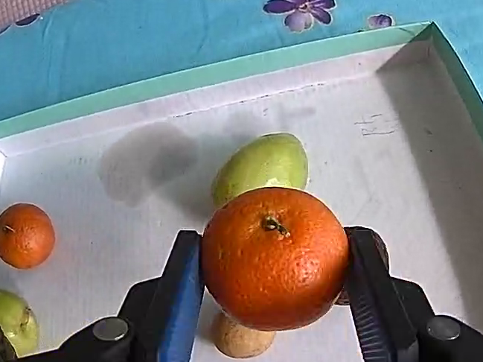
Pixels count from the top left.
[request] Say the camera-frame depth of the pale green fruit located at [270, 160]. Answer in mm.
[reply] 197
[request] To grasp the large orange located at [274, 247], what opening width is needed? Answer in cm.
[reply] 3.6
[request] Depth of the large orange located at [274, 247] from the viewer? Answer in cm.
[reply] 10.2
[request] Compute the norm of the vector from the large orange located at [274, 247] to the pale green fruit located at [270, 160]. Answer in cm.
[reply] 9.6
